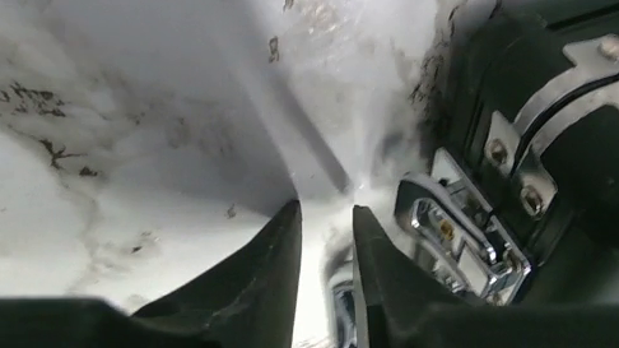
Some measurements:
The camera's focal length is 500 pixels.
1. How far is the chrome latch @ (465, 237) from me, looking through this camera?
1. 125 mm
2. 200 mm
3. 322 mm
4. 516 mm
1. 125 mm
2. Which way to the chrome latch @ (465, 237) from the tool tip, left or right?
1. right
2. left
1. right
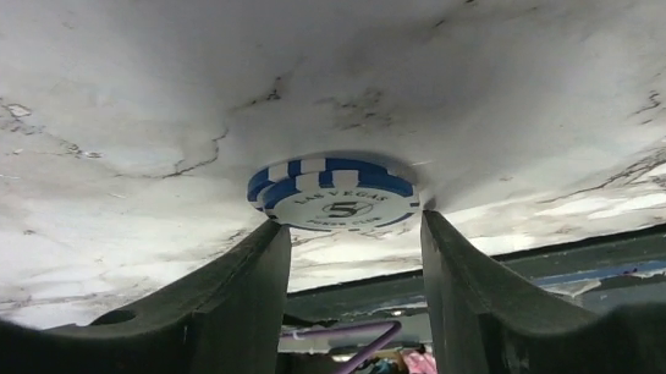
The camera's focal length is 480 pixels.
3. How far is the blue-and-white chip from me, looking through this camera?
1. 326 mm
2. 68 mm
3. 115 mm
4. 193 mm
3. 115 mm
